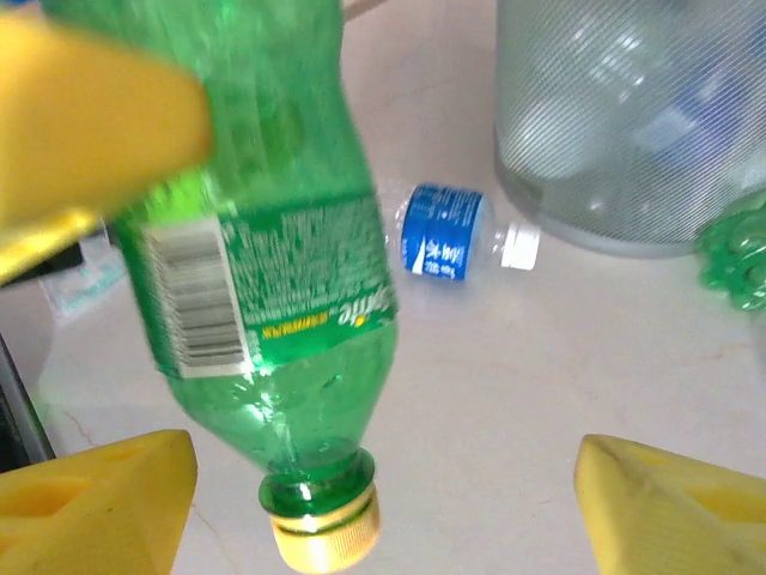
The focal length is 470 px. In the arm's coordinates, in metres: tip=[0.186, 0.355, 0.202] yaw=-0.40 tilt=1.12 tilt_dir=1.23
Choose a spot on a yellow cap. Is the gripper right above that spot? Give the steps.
Yellow cap: pixel (317, 544)
Going straight down, the gripper lands at: (421, 569)
Error right in the image ≈ -0.019 m
Error up in the image ≈ -0.012 m (measured parallel to the ground, though from here the point appears above the landing spot)
Image right, in the arm's axes = (cos(yaw), sin(yaw)) = (cos(-0.40), sin(-0.40)) = (0.921, -0.389)
Image up, in the arm's axes = (-sin(yaw), cos(yaw)) = (0.389, 0.921)
Move = error right × image right + error up × image up = -0.019 × (0.921, -0.389) + (-0.012) × (0.389, 0.921) = (-0.022, -0.004) m
New position = tip + move = (0.186, 0.355) + (-0.022, -0.004) = (0.164, 0.351) m
Length of the move = √((-0.022)² + (-0.004)²) = 0.022 m
Lined up (within 0.02 m)? 0.022 ≥ 0.02, so no
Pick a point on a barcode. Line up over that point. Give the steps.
Barcode: pixel (193, 274)
Going straight down, the gripper lands at: (421, 569)
Error right in the image ≈ -0.034 m
Error up in the image ≈ 0.025 m
Image right, in the arm's axes = (cos(yaw), sin(yaw)) = (cos(-0.40), sin(-0.40)) = (0.921, -0.389)
Image up, in the arm's axes = (-sin(yaw), cos(yaw)) = (0.389, 0.921)
Move = error right × image right + error up × image up = -0.034 × (0.921, -0.389) + 0.025 × (0.389, 0.921) = (-0.022, 0.036) m
New position = tip + move = (0.186, 0.355) + (-0.022, 0.036) = (0.164, 0.391) m
Length of the move = √((-0.022)² + 0.036²) = 0.042 m
Already lined up (within 0.02 m)? 0.042 ≥ 0.02, so no
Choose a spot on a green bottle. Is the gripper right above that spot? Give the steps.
Green bottle: pixel (254, 252)
Going straight down, the gripper lands at: (421, 569)
Error right in the image ≈ -0.022 m
Error up in the image ≈ 0.029 m
Image right, in the arm's axes = (cos(yaw), sin(yaw)) = (cos(-0.40), sin(-0.40)) = (0.921, -0.389)
Image up, in the arm's axes = (-sin(yaw), cos(yaw)) = (0.389, 0.921)
Move = error right × image right + error up × image up = -0.022 × (0.921, -0.389) + 0.029 × (0.389, 0.921) = (-0.009, 0.035) m
New position = tip + move = (0.186, 0.355) + (-0.009, 0.035) = (0.177, 0.390) m
Length of the move = √((-0.009)² + 0.035²) = 0.036 m
Lined up (within 0.02 m)? 0.036 ≥ 0.02, so no
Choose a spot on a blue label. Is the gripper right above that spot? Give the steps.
Blue label: pixel (439, 221)
Going straight down, the gripper lands at: (421, 569)
Error right in the image ≈ 0.022 m
Error up in the image ≈ 0.190 m
Image right, in the arm's axes = (cos(yaw), sin(yaw)) = (cos(-0.40), sin(-0.40)) = (0.921, -0.389)
Image up, in the arm's axes = (-sin(yaw), cos(yaw)) = (0.389, 0.921)
Move = error right × image right + error up × image up = 0.022 × (0.921, -0.389) + 0.190 × (0.389, 0.921) = (0.094, 0.166) m
New position = tip + move = (0.186, 0.355) + (0.094, 0.166) = (0.280, 0.521) m
Length of the move = √(0.094² + 0.166²) = 0.191 m
Lined up (within 0.02 m)? 0.191 ≥ 0.02, so no
